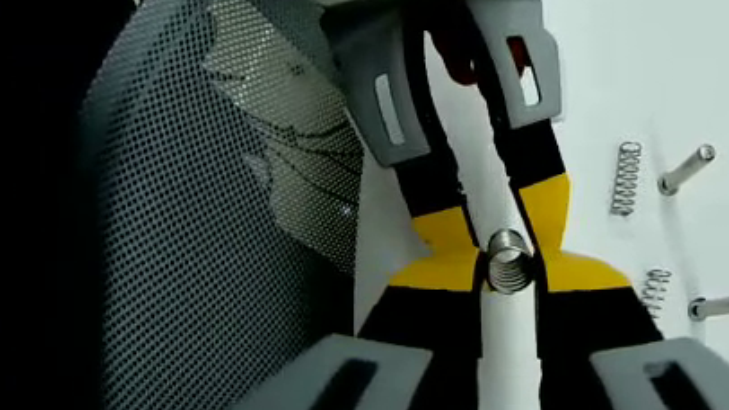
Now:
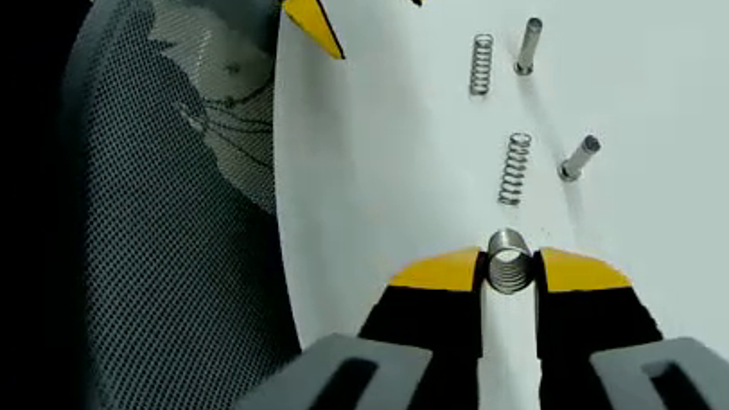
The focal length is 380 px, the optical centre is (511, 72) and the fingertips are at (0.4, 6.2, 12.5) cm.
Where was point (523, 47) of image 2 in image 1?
[678, 169]
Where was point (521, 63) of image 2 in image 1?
[667, 182]
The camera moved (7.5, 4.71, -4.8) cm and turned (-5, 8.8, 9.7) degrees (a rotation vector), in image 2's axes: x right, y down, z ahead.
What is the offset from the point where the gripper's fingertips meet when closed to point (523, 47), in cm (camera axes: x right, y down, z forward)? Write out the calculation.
Match in image 1: (678, 169)
Lens distortion: too large to triangulate
Depth ≈ 28.9 cm
Right of the camera = (x - centre x) * depth / focal length = (523 - 511) * 28.9 / 380 = 0.9 cm
Down from the camera = (y - centre y) * depth / focal length = (47 - 72) * 28.9 / 380 = -1.9 cm
Offset = (right, down, depth) - fingertips = (0.9, -1.9, 28.9) - (0.4, 6.2, 12.5) = (0.5, -8.1, 16.4) cm
If I closed now, would that point be between the fingertips? no
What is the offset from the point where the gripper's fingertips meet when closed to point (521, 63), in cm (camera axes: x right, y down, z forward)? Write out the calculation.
Match in image 1: (667, 182)
Lens distortion: too large to triangulate
Depth ≈ 30.6 cm
Right of the camera = (x - centre x) * depth / focal length = (521 - 511) * 30.6 / 380 = 0.8 cm
Down from the camera = (y - centre y) * depth / focal length = (63 - 72) * 30.6 / 380 = -0.7 cm
Offset = (right, down, depth) - fingertips = (0.8, -0.7, 30.6) - (0.4, 6.2, 12.5) = (0.4, -6.9, 18.1) cm
If I closed now, would that point be between the fingertips? no
